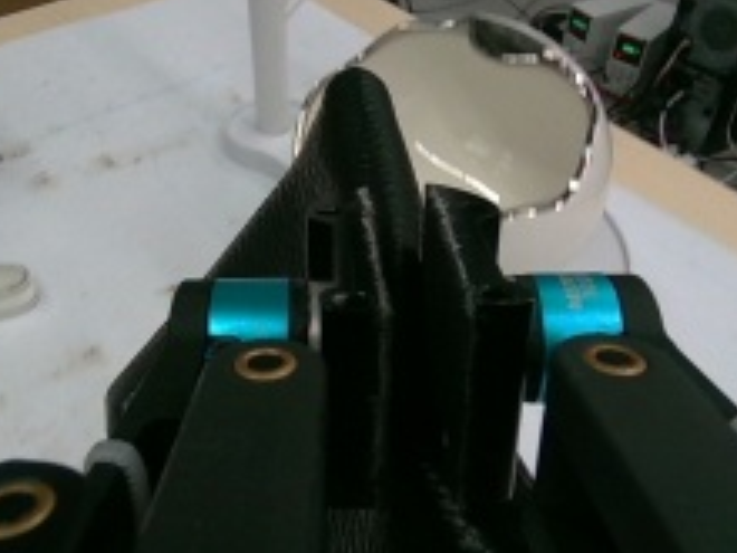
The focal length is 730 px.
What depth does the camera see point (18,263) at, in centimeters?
36.7 centimeters
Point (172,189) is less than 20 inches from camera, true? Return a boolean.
true
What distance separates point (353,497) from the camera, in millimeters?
93 millimeters
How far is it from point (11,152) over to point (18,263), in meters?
0.104 meters
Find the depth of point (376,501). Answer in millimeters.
93 millimeters
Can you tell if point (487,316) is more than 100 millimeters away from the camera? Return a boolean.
false
